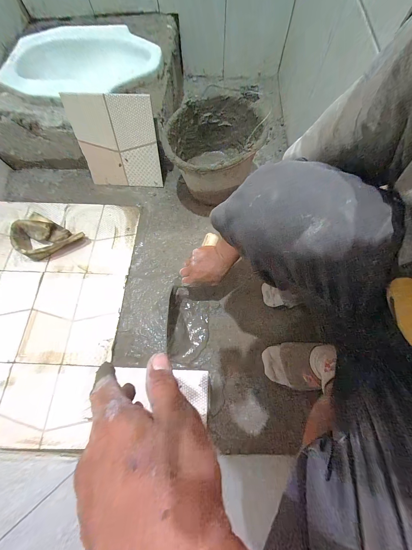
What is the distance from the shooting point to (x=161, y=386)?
0.149 meters

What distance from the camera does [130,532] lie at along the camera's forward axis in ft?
0.276

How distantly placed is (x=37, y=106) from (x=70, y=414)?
0.905 metres

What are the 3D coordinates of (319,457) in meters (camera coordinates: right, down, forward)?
(0.102, 0.164, 0.183)

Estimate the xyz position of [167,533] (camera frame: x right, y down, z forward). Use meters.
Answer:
(-0.015, 0.101, 0.080)

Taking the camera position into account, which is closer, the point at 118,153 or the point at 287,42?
the point at 118,153

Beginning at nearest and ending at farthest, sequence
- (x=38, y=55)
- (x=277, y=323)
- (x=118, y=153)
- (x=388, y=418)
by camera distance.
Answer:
(x=388, y=418) < (x=277, y=323) < (x=118, y=153) < (x=38, y=55)

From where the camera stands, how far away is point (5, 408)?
0.493 m

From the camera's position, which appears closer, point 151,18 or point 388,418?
point 388,418

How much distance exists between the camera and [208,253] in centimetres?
45.6

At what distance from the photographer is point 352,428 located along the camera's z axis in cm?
20.0

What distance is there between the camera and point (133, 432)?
4.32 inches

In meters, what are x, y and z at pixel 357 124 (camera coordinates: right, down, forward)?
(0.160, -0.158, 0.215)

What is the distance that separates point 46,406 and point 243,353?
50.0 cm

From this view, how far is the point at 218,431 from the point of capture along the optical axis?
46.9cm

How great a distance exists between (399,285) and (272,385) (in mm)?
380

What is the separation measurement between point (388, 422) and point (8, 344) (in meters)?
0.783

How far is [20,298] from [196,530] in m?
0.730

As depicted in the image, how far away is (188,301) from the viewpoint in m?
0.573

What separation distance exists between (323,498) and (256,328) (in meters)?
0.391

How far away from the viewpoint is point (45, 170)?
2.528 feet

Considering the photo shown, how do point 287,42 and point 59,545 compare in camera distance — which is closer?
point 59,545

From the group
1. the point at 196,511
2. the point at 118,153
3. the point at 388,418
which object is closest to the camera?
the point at 196,511
